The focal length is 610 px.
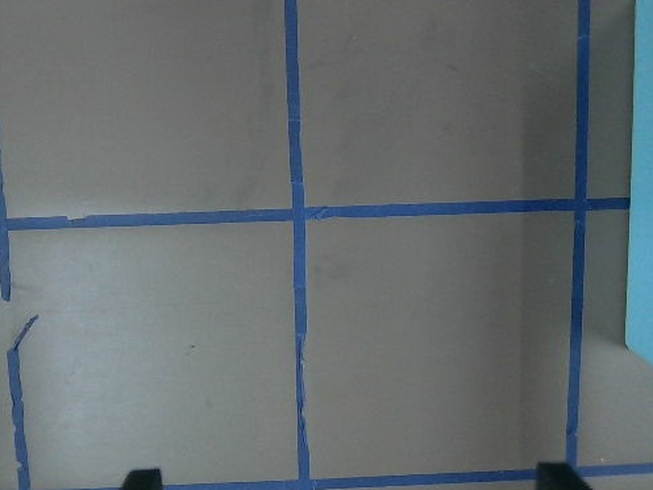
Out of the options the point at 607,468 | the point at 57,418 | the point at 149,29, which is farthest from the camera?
the point at 607,468

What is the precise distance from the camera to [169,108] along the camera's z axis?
495 millimetres

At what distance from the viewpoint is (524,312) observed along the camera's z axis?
53.7cm

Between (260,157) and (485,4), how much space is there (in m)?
0.22

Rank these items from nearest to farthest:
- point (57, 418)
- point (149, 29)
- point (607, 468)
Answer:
1. point (149, 29)
2. point (57, 418)
3. point (607, 468)

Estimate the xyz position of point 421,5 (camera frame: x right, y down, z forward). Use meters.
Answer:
(0.076, -0.192, 0.501)

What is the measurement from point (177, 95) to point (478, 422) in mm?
381

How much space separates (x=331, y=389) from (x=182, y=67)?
0.30m

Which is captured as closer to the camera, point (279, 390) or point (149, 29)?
point (149, 29)

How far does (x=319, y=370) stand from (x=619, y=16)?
38.5 centimetres

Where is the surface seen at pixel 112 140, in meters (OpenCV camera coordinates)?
(-0.175, -0.086, 0.495)

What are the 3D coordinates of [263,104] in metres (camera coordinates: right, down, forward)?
(-0.051, -0.114, 0.500)

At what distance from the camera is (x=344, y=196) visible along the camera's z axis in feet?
1.69

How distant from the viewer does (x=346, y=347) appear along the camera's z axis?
0.53 meters

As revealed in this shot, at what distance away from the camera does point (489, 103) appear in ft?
1.69

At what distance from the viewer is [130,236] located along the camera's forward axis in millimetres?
505

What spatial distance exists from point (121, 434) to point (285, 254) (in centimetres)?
21.3

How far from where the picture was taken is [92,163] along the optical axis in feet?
1.63

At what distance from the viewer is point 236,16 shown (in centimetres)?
49.1

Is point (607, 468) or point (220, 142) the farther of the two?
point (607, 468)

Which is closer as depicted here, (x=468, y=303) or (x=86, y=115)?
(x=86, y=115)

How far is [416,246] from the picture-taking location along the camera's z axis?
0.52 meters

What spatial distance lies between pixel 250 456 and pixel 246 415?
3.8cm
